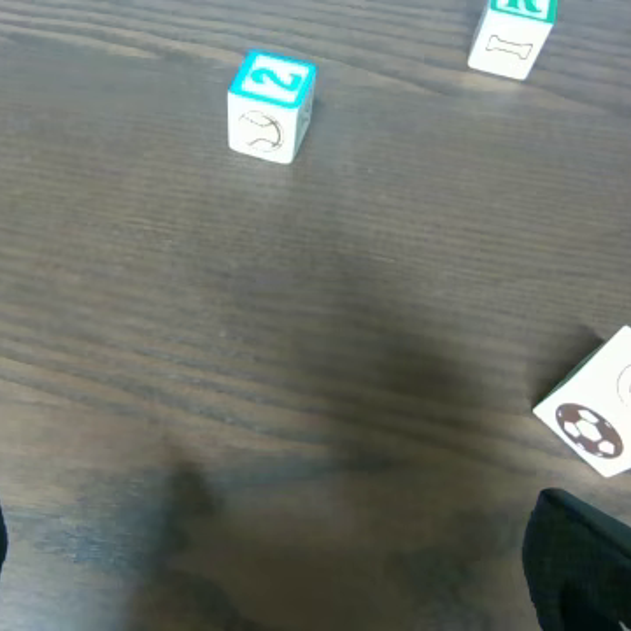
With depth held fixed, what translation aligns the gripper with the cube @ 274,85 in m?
0.006 m to the right, 0.055 m up

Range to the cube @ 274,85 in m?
Approximately 0.225 m

